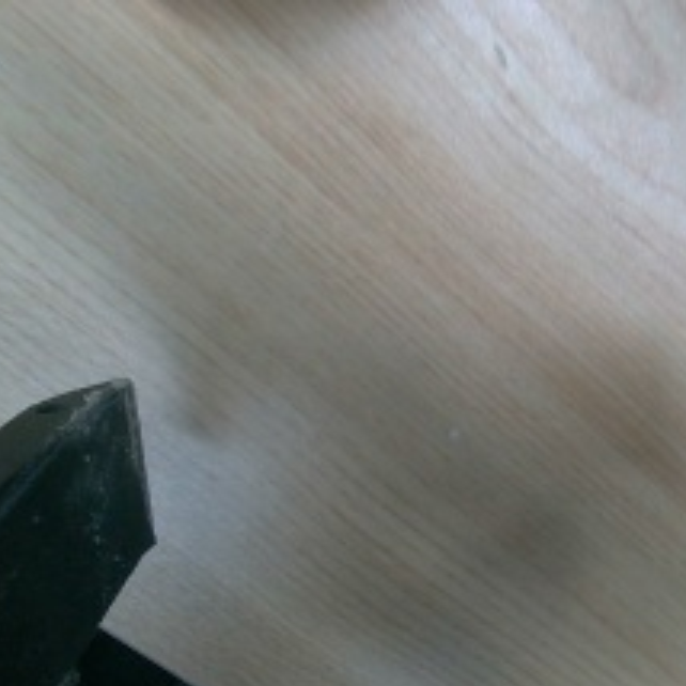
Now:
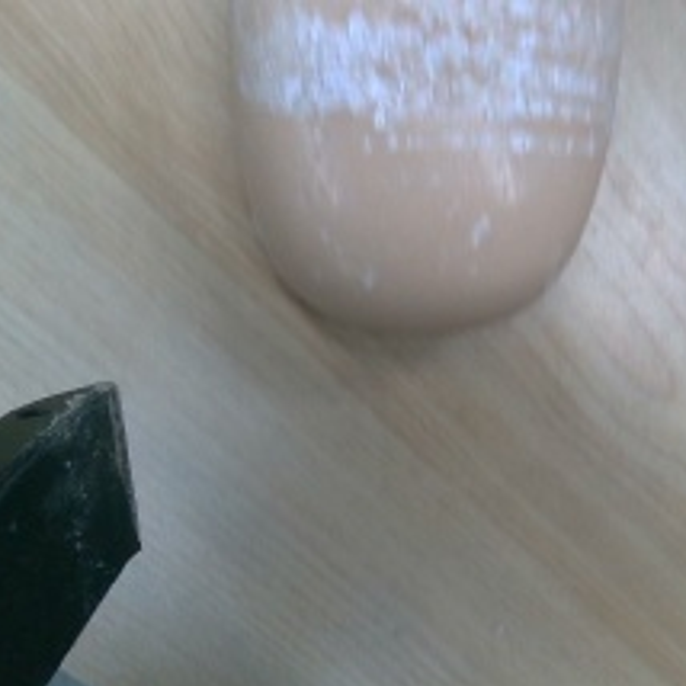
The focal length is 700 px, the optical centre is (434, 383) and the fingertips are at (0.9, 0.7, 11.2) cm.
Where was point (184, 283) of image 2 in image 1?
out of view
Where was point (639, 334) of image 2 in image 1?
[610, 9]
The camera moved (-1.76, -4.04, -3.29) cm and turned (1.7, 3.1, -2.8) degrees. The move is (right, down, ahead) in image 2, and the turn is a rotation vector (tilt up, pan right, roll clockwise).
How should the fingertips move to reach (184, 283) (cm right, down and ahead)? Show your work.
In image 1: out of view, so can't triangulate
Depth by eye ≈ 12.3 cm
Right of the camera = (x - centre x) × depth / focal length = (184 - 434) × 12.3 / 700 = -4.4 cm
Down from the camera = (y - centre y) × depth / focal length = (283 - 383) × 12.3 / 700 = -1.8 cm
Offset = (right, down, depth) - fingertips = (-4.4, -1.8, 12.3) - (0.9, 0.7, 11.2) = (-5.3, -2.5, 1.1) cm
Between the fingers? no
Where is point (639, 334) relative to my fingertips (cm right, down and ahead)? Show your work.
In image 1: (610, 9)
Lens distortion: small
Without the rotation = (610, 9) rotated by (-1.7, -3.1, 2.8) degrees = (585, 48)
Disparity in y = 48 - 334 = -286 px
Pixels from centre = 48 - 383 = -335 px
Depth = (focal length × move down - pixels from centre × move ahead) / disparity = (700 × (-4.04) - (-335) × (-3.29)) / (-286) = (-2828 - 1102.15) / (-286) = -3930.15 / (-286) = 13.7 cm
Right of the camera = (x - centre x) × depth / focal length = (639 - 434) × 13.7 / 700 = 4.0 cm
Down from the camera = (y - centre y) × depth / focal length = (334 - 383) × 13.7 / 700 = -1.0 cm
Offset = (right, down, depth) - fingertips = (4.0, -1.0, 13.7) - (0.9, 0.7, 11.2) = (3.1, -1.7, 2.5) cm
Between the fingers? no
